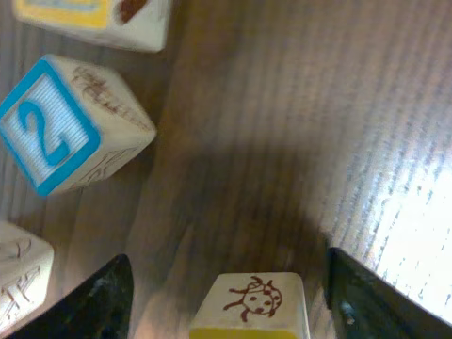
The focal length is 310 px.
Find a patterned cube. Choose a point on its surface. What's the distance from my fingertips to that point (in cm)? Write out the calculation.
Where the fingertips would meet: at (223, 280), depth ~ 9.5 cm
Patterned cube: at (125, 24), depth ~ 8.4 cm
Ahead = object depth - fingertip depth = 8.4 - 9.5 = -1.1 cm
Right of the fingertips ~ -2.7 cm
Down from the fingertips ~ -7.5 cm
Total distance = sqrt(ahead**2 + right**2 + down**2) = sqrt((-1.1)**2 + (-2.7)**2 + (-7.5)**2) = 8.0 cm
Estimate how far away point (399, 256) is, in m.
0.10
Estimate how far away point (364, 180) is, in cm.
9.4
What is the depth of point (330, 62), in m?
0.09
